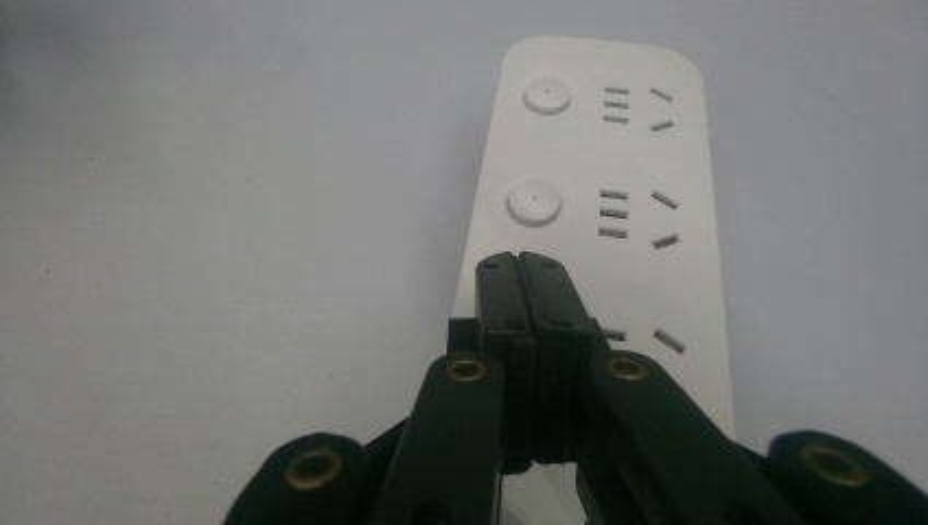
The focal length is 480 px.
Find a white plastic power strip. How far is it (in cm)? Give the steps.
Location: (594, 191)
Opposite edges: (475, 199), (716, 246)
Size in pixels = sqrt((716 - 475)^2 + (246 - 199)^2) = 246 px
Physical size ≈ 6.6 cm
Distance = focal length * physical size / size in pixels = 480 * 6.6 / 246 = 12.9 cm
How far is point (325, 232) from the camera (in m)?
0.17
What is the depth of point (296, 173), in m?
0.18
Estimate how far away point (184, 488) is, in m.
0.13
